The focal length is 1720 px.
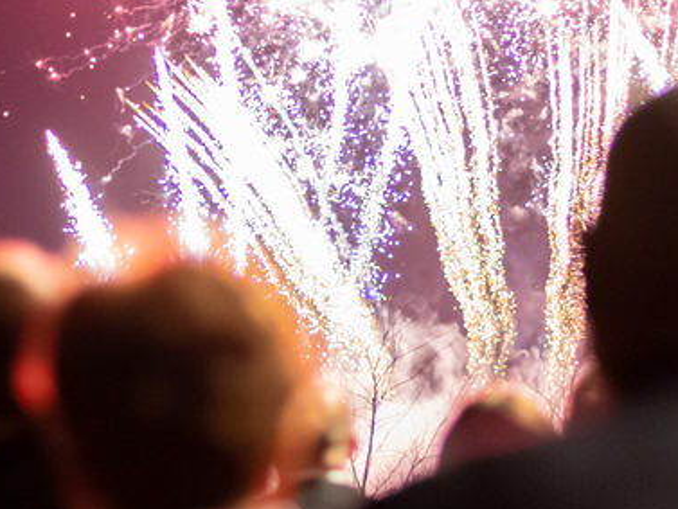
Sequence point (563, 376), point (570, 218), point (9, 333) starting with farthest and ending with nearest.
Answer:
point (563, 376) → point (570, 218) → point (9, 333)

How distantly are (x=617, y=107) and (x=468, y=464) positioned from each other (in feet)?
82.0

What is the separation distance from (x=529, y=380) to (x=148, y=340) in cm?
5566

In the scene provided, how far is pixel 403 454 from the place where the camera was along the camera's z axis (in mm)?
62036

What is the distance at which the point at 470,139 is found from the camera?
2919 cm

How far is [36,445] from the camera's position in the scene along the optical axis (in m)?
2.67

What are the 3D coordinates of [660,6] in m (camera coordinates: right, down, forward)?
(5.11, -3.93, 27.44)

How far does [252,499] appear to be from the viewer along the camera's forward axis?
2.13 metres

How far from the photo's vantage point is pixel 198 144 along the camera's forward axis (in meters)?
31.4

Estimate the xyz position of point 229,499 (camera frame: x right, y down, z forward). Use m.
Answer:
(-0.13, 0.30, 2.09)

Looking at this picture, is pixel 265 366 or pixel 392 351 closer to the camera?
pixel 265 366

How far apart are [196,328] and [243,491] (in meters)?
0.21

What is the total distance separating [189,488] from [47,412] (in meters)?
0.28

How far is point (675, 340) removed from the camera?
1.86 meters

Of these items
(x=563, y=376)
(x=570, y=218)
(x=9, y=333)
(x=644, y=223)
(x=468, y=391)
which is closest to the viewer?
(x=644, y=223)

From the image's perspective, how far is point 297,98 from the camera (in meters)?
33.3

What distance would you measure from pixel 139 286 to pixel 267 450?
0.26 m

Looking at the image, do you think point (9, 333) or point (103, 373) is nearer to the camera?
point (103, 373)

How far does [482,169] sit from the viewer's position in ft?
102

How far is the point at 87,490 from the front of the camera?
2097 millimetres

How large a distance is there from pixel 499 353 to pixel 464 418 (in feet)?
156

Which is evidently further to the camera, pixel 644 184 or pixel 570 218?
pixel 570 218

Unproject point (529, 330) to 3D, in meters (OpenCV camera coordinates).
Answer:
(6.16, 2.44, 55.38)
